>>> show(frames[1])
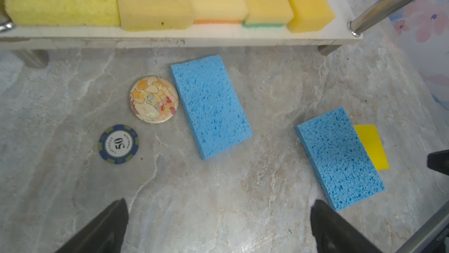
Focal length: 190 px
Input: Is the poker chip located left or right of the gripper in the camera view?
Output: left
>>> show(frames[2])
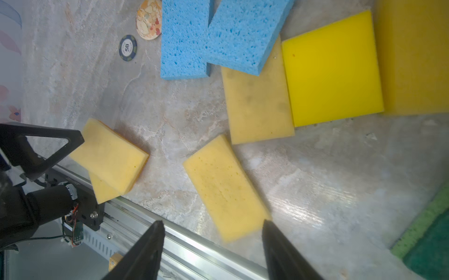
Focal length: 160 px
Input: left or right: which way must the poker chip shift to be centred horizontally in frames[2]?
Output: right
